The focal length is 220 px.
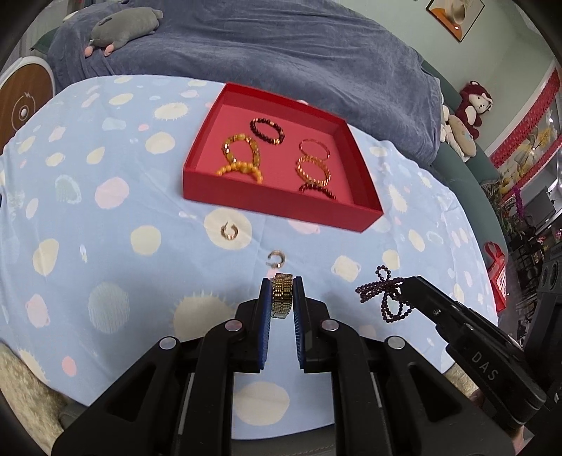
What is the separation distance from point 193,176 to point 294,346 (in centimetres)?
18.9

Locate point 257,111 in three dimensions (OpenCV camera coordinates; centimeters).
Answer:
(-4.5, -22.0, 36.5)

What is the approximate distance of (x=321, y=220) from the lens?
0.862ft

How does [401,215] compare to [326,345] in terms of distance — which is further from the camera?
[401,215]

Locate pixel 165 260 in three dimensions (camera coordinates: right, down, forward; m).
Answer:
(-0.111, 0.031, 0.183)

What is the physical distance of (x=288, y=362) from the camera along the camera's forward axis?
17.3 centimetres

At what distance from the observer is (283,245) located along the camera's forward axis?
0.238m

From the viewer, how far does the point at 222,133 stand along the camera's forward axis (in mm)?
302

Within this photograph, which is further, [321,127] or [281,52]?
[281,52]

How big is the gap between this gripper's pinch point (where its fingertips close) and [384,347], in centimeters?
7.8

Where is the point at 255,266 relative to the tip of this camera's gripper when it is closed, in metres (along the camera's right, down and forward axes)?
(-0.026, 0.004, 0.084)

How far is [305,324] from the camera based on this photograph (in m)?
0.079

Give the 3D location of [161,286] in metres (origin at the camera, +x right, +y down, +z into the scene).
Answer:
(-0.109, 0.053, 0.169)

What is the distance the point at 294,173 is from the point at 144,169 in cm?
20.9

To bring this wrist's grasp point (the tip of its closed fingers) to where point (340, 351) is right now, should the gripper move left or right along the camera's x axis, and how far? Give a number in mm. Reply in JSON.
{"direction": "right", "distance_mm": 20}

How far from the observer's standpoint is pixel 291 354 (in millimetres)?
178

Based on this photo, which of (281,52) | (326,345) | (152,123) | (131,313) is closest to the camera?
(326,345)

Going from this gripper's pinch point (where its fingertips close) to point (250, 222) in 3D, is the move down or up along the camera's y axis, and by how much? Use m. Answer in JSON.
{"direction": "up", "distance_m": 0.041}

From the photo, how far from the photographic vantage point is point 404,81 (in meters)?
1.009

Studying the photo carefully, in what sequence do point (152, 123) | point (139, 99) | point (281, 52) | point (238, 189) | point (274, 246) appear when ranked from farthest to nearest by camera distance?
point (281, 52) → point (139, 99) → point (152, 123) → point (274, 246) → point (238, 189)

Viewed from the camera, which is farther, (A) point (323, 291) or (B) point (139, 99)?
(B) point (139, 99)

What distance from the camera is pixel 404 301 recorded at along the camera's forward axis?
145 mm

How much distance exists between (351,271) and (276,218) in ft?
0.371

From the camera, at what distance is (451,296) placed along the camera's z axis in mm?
304

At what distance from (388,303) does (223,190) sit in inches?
9.64

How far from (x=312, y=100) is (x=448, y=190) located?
65.3cm

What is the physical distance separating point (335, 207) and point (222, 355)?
0.678ft
